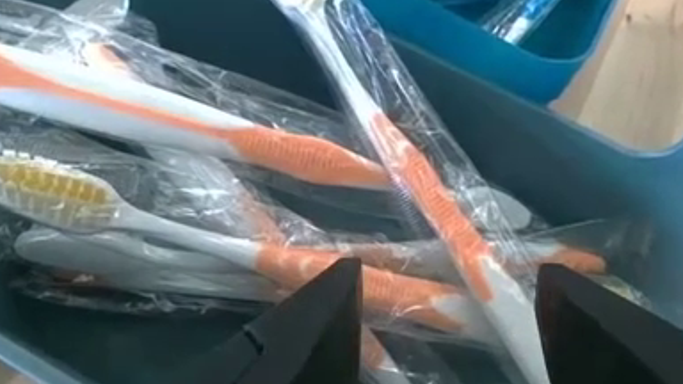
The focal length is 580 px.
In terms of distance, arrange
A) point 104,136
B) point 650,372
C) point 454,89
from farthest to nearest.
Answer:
1. point 454,89
2. point 104,136
3. point 650,372

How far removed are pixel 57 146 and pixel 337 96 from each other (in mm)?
71

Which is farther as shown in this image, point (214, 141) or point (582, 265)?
point (582, 265)

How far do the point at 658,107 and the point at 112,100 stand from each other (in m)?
0.24

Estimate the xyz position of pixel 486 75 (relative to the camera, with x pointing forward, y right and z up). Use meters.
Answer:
(0.187, 0.048, 0.039)

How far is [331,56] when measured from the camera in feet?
0.53

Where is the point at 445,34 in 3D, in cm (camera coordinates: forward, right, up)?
(18.6, 3.4, 5.1)

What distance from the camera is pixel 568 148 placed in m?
0.18

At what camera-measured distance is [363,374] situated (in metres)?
0.16

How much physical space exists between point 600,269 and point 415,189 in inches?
2.85

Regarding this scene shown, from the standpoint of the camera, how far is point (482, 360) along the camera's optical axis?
0.17m

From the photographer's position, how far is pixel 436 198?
0.16 m

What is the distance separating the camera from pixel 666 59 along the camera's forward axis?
0.29 metres

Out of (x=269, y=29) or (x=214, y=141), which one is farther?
(x=269, y=29)

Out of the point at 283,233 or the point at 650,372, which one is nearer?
the point at 650,372

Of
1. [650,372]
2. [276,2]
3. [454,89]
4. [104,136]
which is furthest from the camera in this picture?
[454,89]

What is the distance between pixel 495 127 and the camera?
18.9cm

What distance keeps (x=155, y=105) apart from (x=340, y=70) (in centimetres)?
5.1

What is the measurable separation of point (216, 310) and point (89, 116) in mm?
70

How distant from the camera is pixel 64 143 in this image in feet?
0.46

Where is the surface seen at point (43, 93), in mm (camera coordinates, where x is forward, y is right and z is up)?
(130, -63, 21)

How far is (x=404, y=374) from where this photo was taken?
6.34 inches

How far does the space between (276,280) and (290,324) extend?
7.0 cm
